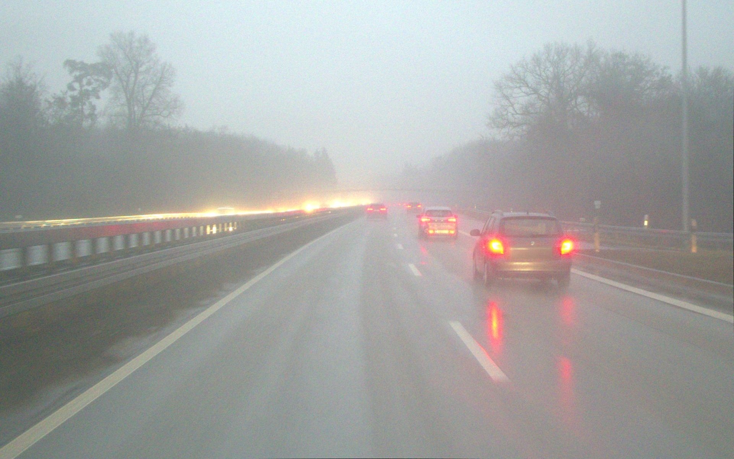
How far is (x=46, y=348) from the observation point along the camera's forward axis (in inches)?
540

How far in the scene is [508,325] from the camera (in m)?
23.4

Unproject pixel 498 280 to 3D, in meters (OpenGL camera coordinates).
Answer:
(2.42, -0.99, -23.60)

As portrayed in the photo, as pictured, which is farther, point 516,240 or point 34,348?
point 516,240

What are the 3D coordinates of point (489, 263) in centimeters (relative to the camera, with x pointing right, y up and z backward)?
(224, -68, -2348)

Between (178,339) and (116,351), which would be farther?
(178,339)

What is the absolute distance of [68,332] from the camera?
50.0ft

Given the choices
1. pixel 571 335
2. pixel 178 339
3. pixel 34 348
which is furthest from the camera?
pixel 571 335

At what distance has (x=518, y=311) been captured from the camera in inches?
922

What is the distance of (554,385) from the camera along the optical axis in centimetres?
2321

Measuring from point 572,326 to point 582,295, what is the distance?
1.93 feet

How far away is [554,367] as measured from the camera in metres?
23.4

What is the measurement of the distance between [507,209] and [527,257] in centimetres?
94

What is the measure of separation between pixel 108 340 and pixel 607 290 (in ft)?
36.8

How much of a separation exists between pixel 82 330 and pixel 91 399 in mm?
5296

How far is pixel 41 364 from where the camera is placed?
12360mm

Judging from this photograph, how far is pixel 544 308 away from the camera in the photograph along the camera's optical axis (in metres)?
23.3

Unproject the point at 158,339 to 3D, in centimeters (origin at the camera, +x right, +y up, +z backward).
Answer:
(-242, -133, -1538)

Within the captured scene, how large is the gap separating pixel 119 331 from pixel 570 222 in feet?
33.6

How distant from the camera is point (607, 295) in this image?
913 inches

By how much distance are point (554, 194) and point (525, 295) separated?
6.08ft

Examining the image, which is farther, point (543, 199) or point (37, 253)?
point (543, 199)

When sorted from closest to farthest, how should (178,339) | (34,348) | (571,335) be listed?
(34,348), (178,339), (571,335)
